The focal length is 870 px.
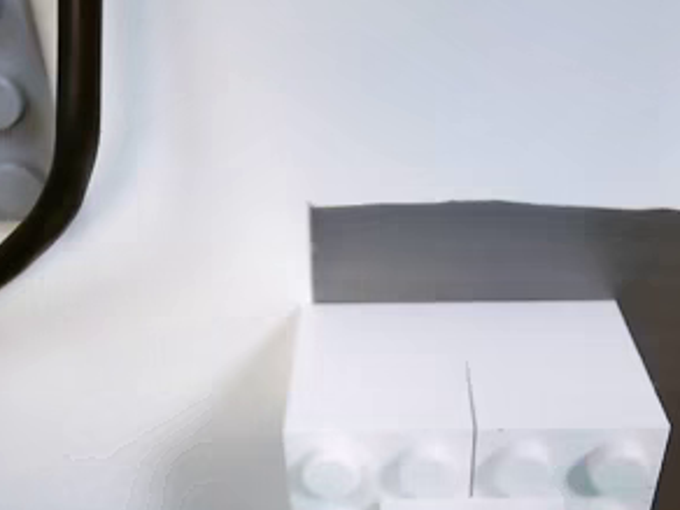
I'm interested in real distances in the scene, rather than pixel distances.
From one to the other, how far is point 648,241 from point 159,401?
50 millimetres

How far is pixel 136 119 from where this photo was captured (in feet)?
0.249

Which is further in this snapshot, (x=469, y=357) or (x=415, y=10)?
(x=469, y=357)

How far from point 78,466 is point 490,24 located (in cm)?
6.1

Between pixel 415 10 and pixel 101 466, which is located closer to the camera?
pixel 415 10

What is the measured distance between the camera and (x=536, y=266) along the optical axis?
0.268 ft

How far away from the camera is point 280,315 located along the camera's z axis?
0.084 metres

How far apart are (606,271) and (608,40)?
20mm

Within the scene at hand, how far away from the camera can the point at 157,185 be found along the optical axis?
3.09 inches

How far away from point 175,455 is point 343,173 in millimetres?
37

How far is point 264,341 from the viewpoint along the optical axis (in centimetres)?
8.6

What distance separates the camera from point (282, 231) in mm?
80

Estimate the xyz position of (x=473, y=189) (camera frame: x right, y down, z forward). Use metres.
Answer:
(0.012, -0.006, 0.079)

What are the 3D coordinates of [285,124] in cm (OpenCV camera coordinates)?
(-0.5, -1.1, 7.6)

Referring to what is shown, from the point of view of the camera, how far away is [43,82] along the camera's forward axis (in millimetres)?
71

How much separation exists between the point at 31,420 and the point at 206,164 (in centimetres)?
3.5

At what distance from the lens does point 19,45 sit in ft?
0.229

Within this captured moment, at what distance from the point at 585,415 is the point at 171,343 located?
0.136ft

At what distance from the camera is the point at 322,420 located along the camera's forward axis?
8.5 centimetres

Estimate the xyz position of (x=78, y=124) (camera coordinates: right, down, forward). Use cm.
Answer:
(-1.8, -0.9, 6.4)
